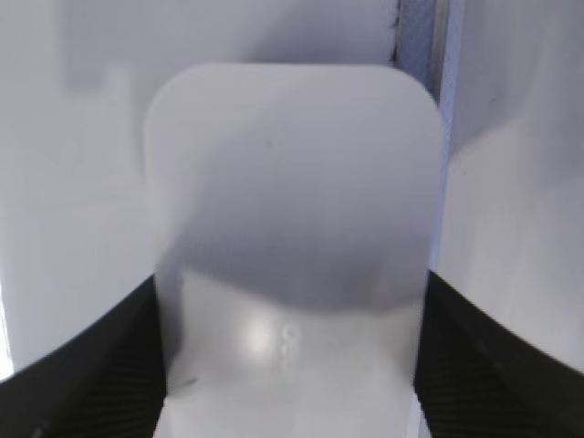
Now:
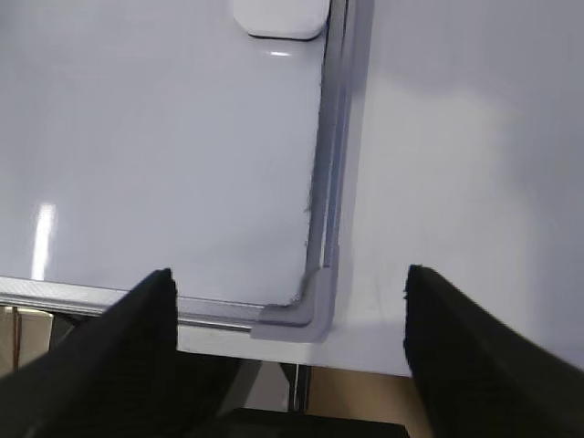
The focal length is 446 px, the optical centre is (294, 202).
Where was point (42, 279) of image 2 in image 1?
out of view
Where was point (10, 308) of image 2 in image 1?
out of view
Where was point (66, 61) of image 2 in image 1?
out of view
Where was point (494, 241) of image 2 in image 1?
out of view
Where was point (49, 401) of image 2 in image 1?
on the gripper
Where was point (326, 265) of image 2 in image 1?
out of view
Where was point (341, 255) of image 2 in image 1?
out of view
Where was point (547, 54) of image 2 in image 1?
out of view
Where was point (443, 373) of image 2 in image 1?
on the gripper
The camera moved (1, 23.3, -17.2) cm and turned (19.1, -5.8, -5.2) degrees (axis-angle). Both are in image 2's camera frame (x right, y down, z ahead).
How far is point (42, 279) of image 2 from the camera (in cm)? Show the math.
In image 1: out of view, so can't triangulate
Estimated depth ≈ 30.7 cm
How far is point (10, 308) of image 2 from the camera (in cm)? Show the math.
In image 1: out of view, so can't triangulate
Estimated depth ≈ 29.8 cm
